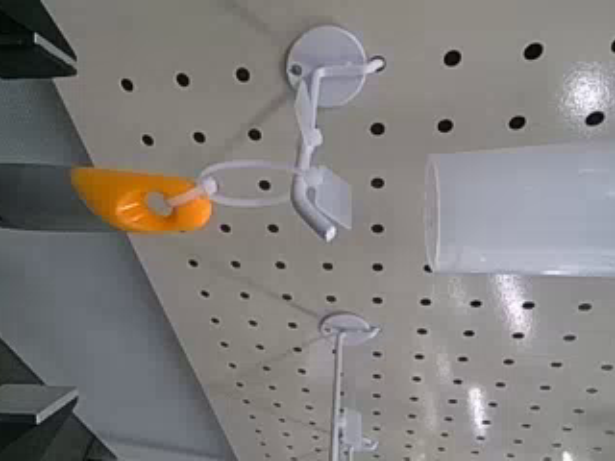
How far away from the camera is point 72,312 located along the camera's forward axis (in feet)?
1.256

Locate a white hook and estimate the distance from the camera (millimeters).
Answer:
[298, 169], 117 millimeters

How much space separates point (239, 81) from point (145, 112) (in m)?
0.052

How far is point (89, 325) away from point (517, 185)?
411mm

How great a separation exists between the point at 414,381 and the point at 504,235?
25.1 cm

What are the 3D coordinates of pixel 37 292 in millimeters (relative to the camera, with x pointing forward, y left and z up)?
(370, 251, -58)

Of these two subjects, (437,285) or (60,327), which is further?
(60,327)

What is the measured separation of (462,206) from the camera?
0.094m

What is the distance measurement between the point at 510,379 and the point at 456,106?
0.213 meters

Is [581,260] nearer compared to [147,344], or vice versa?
[581,260]

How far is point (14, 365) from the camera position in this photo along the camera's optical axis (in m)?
0.463

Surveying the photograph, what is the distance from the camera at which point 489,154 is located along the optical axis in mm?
99

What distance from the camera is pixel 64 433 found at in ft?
1.777

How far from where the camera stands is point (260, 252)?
0.251 metres

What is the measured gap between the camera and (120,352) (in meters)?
0.421

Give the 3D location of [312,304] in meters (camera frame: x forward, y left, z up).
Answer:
(0.275, -0.003, -0.049)

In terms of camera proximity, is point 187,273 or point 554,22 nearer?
point 554,22

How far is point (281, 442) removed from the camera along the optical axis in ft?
1.380
